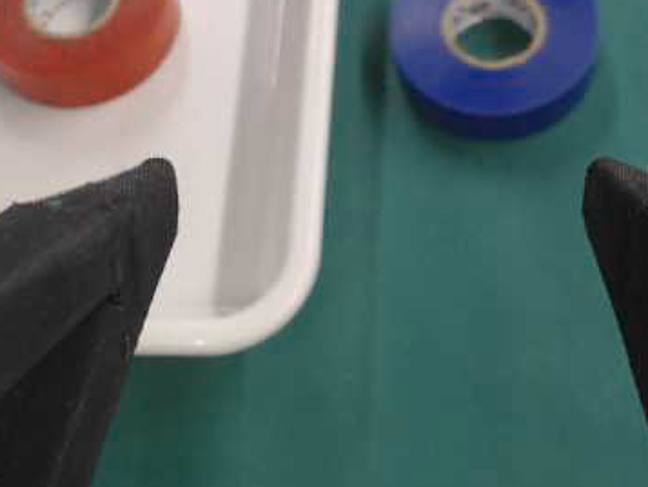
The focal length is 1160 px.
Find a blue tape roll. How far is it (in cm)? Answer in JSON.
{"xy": [512, 97], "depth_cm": 39.8}
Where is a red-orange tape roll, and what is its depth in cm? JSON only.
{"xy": [77, 13], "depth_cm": 44.8}
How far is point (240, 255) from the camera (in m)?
0.397
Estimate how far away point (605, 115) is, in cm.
41.1
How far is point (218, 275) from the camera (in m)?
0.394
